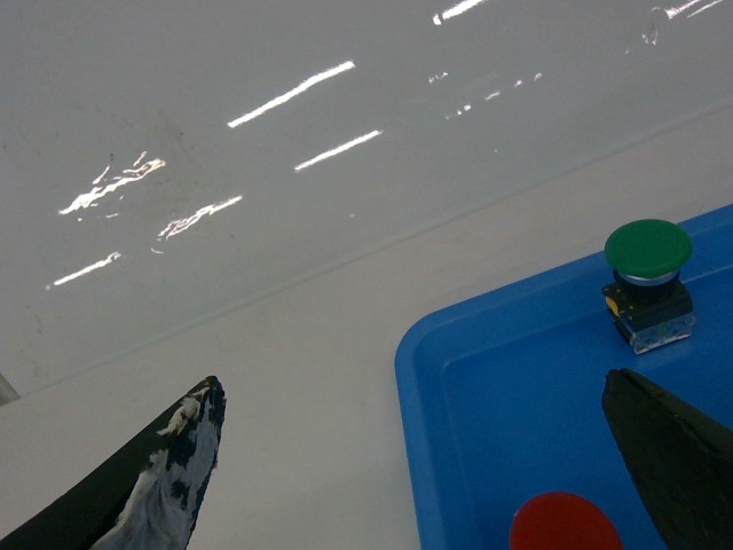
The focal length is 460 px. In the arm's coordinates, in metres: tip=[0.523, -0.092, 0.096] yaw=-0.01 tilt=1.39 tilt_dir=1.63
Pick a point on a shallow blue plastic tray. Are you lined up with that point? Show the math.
Shallow blue plastic tray: pixel (502, 369)
Going straight down, the gripper lands at: (519, 540)
Error right in the picture ≈ 0.004 m
Error up in the picture ≈ 0.125 m
Picture right, in the arm's axes = (cos(yaw), sin(yaw)) = (cos(-0.01), sin(-0.01)) = (1.000, -0.010)
Picture up, in the arm's axes = (-sin(yaw), cos(yaw)) = (0.010, 1.000)
Move = error right · picture right + error up · picture up = 0.004 · (1.000, -0.010) + 0.125 · (0.010, 1.000) = (0.005, 0.125) m
Goal = tip + move = (0.523, -0.092) + (0.005, 0.125) = (0.528, 0.033) m
Length of the move = √(0.005² + 0.125²) = 0.125 m
Lined up (within 0.02 m)? 0.125 ≥ 0.02, so no
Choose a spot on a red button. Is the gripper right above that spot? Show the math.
Red button: pixel (556, 520)
Going straight down, the gripper lands at: (519, 540)
Error right in the picture ≈ 0.015 m
Error up in the picture ≈ 0.004 m
Picture right, in the arm's axes = (cos(yaw), sin(yaw)) = (cos(-0.01), sin(-0.01)) = (1.000, -0.010)
Picture up, in the arm's axes = (-sin(yaw), cos(yaw)) = (0.010, 1.000)
Move = error right · picture right + error up · picture up = 0.015 · (1.000, -0.010) + 0.004 · (0.010, 1.000) = (0.015, 0.004) m
Goal = tip + move = (0.523, -0.092) + (0.015, 0.004) = (0.538, -0.088) m
Length of the move = √(0.015² + 0.004²) = 0.016 m
Lined up (within 0.02 m)? 0.016 < 0.02, so yes
